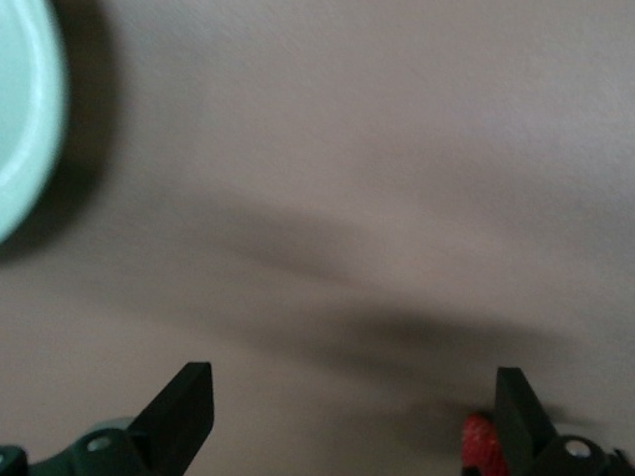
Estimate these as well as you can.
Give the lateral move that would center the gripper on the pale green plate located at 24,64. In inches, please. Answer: 5.9 in to the left.
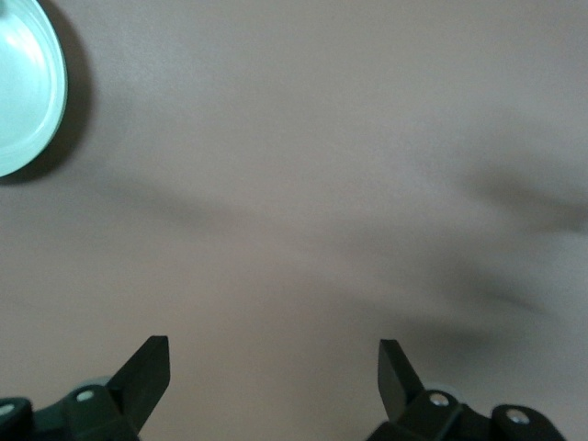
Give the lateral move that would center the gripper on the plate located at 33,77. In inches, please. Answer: 9.4 in to the left.
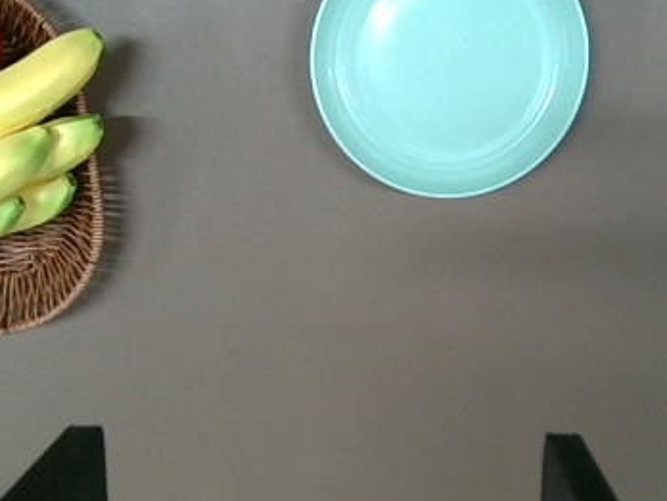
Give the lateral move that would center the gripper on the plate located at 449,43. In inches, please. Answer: 2.6 in to the right.
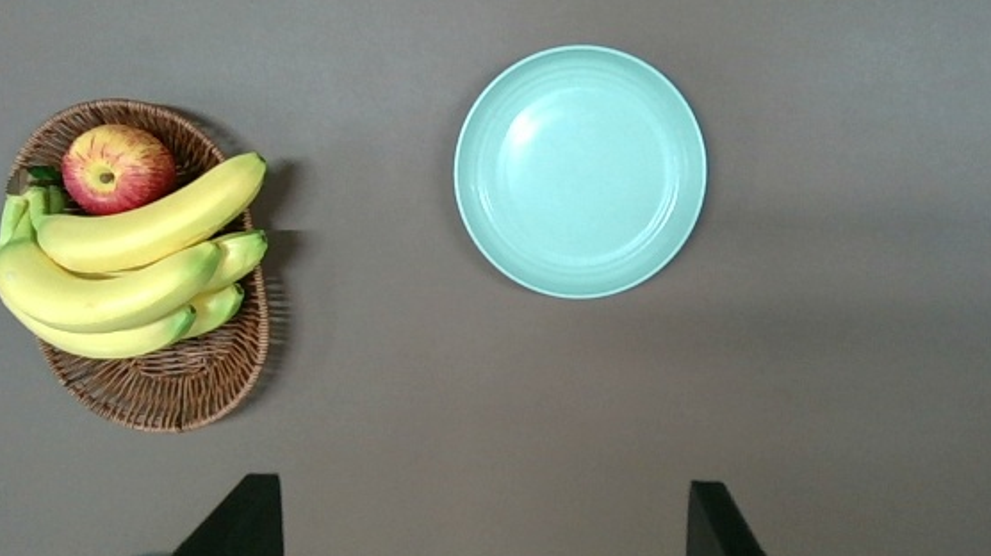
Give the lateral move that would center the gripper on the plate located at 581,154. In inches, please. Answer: 2.0 in to the right.
